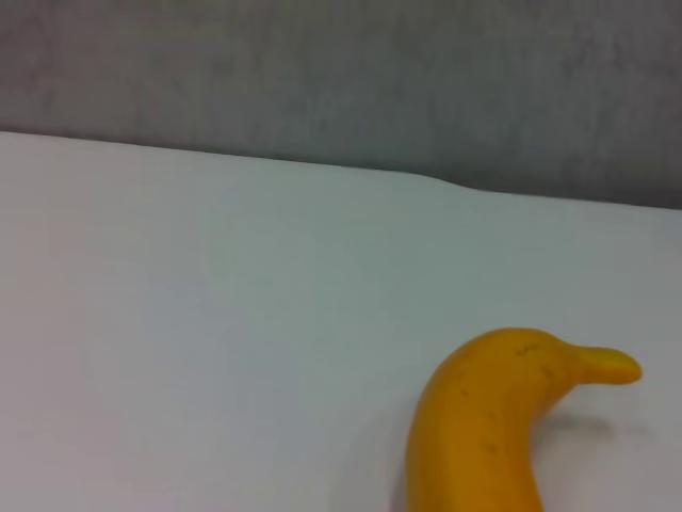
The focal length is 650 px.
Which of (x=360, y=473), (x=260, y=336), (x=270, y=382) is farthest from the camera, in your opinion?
(x=260, y=336)

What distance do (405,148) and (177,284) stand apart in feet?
0.805

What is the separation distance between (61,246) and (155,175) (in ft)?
0.386

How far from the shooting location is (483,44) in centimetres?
48.0

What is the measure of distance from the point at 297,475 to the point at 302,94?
33.0 centimetres

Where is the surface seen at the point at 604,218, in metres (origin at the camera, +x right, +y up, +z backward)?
(0.200, 0.030, -0.483)

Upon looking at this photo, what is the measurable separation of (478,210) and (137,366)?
11.11 inches

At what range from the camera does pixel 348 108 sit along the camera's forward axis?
1.648 feet

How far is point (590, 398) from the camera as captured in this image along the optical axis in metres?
0.295

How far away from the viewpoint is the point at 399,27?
473 millimetres

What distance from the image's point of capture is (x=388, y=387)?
287 mm

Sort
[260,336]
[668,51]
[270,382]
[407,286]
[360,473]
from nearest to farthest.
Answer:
[360,473] → [270,382] → [260,336] → [407,286] → [668,51]

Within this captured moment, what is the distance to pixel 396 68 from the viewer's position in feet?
1.600

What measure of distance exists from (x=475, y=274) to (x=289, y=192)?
0.153m

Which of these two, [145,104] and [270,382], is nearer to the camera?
[270,382]

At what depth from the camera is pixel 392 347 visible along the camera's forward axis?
1.028 feet

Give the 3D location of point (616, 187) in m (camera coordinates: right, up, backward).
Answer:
(0.230, 0.058, -0.534)

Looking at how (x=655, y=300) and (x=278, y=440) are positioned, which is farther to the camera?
(x=655, y=300)

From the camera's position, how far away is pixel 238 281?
1.162 feet

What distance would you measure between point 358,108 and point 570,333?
0.811ft

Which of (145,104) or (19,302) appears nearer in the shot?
(19,302)

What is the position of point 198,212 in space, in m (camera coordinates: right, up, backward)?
(-0.088, 0.030, -0.425)

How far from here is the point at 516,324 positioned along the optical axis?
34.3 cm
